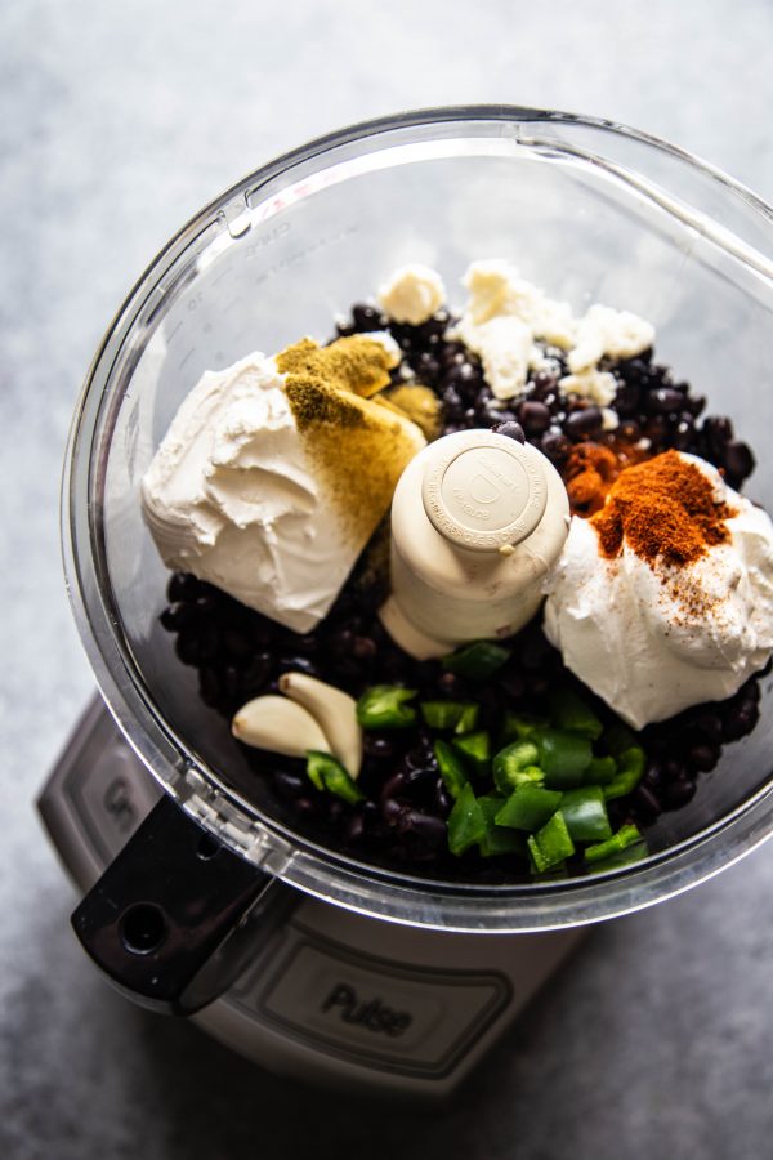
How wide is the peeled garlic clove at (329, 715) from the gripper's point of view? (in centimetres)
~1.2 centimetres.
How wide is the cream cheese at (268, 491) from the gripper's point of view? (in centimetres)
~6.4 centimetres.
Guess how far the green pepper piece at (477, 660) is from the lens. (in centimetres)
~48.6 centimetres.
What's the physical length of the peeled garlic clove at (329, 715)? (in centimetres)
~3.3 centimetres.
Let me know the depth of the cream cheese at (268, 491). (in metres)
~0.475 metres.
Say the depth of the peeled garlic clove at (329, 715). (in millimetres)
~490 millimetres.
